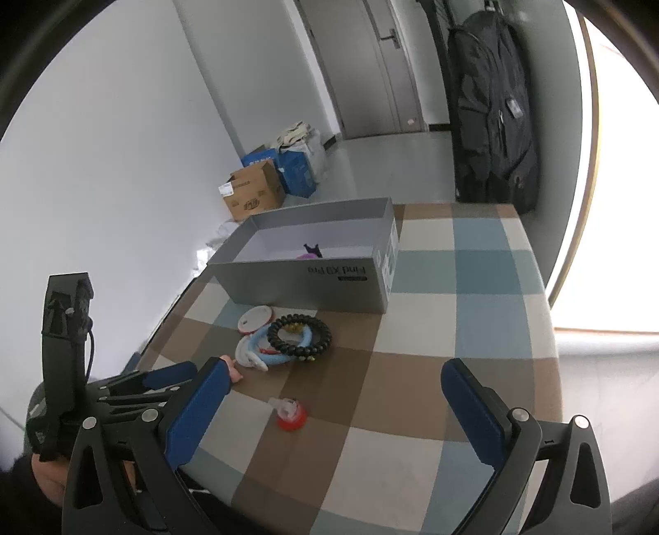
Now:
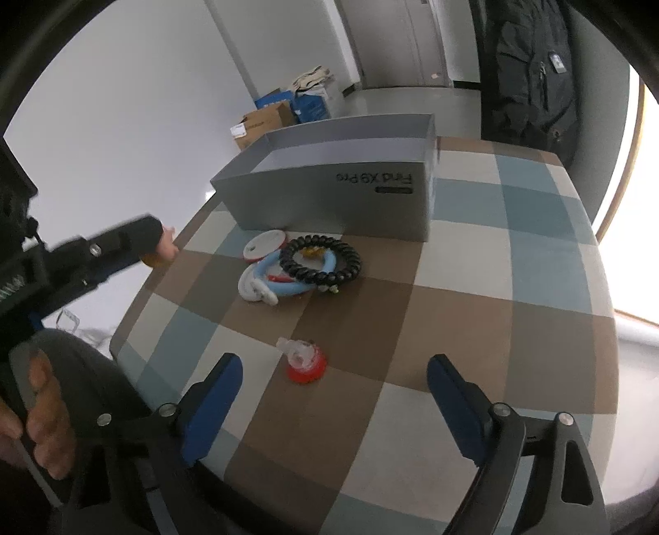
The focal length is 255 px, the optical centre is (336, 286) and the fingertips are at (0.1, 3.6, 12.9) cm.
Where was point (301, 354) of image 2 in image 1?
[287, 409]
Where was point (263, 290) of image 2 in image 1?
[256, 361]
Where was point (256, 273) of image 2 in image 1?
[249, 346]
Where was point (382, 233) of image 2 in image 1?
[348, 309]
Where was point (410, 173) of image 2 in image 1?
[363, 266]
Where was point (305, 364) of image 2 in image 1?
[290, 416]
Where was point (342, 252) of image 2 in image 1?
[316, 327]
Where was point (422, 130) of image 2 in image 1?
[380, 214]
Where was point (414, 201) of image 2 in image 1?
[370, 285]
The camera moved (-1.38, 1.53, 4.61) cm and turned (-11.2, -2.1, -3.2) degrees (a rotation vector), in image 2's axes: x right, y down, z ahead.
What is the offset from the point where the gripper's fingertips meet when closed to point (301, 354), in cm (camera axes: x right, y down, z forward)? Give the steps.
Match in image 1: (287, 409)
Lens distortion: too large to triangulate
Depth by eye ~ 12.7 cm
Right of the camera = (x - centre x) * depth / focal length = (301 - 336) * 12.7 / 255 = -1.7 cm
Down from the camera = (y - centre y) * depth / focal length = (354 - 286) * 12.7 / 255 = 3.4 cm
From the fingertips = (right, down, depth) - fingertips = (-1.7, 3.4, 12.7) - (0.1, 3.6, 12.9) = (-1.8, -0.2, -0.2) cm
Between the fingers? yes
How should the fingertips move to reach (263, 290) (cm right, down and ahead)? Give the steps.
Match in image 1: (256, 361)
Lens distortion: too large to triangulate
Depth by eye ~ 15.1 cm
Right of the camera = (x - centre x) * depth / focal length = (263 - 336) * 15.1 / 255 = -4.3 cm
Down from the camera = (y - centre y) * depth / focal length = (290 - 286) * 15.1 / 255 = 0.2 cm
From the fingertips = (right, down, depth) - fingertips = (-4.3, 0.2, 15.1) - (0.1, 3.6, 12.9) = (-4.4, -3.4, 2.2) cm
Between the fingers? no
